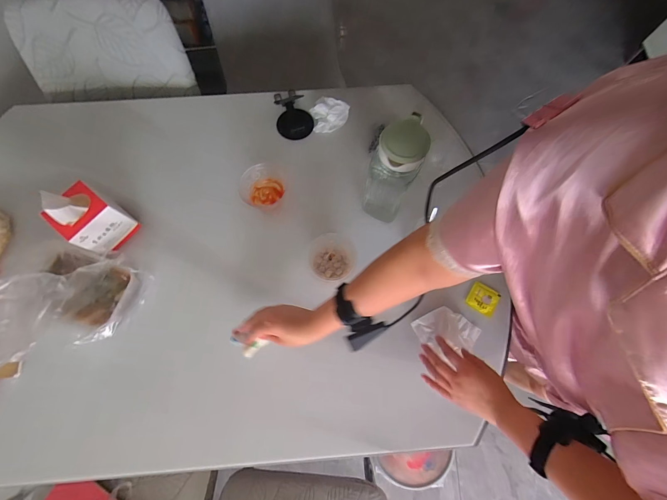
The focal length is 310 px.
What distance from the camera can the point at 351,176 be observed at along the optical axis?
2.303 feet

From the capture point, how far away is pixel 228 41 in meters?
1.22

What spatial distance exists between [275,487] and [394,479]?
365 mm

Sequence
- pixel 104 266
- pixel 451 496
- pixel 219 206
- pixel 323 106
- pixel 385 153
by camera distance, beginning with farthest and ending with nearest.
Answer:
1. pixel 451 496
2. pixel 323 106
3. pixel 219 206
4. pixel 104 266
5. pixel 385 153

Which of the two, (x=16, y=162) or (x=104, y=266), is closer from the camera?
(x=104, y=266)

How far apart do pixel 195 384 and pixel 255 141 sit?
1.734ft

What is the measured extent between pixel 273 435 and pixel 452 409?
0.34 m

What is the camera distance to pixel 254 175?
0.65 meters

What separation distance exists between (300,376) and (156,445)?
258 mm

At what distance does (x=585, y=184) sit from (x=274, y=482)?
3.023ft

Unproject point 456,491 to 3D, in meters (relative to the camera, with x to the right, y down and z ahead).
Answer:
(0.452, 0.888, 1.137)

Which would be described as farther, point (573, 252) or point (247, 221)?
point (247, 221)

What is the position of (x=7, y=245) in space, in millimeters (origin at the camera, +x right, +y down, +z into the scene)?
(-702, -9, 666)

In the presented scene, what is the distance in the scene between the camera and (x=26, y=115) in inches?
29.64

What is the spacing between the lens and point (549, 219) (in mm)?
252

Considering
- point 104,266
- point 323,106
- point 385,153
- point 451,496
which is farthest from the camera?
point 451,496

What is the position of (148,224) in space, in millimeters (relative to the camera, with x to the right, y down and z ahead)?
(-411, -58, 687)

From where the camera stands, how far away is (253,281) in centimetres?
67.9

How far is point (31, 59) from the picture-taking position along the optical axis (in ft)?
2.47

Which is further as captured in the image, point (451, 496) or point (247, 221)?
point (451, 496)

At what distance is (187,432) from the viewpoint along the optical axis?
0.51 m

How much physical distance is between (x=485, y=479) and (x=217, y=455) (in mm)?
1105

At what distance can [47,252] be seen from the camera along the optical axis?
2.071 ft
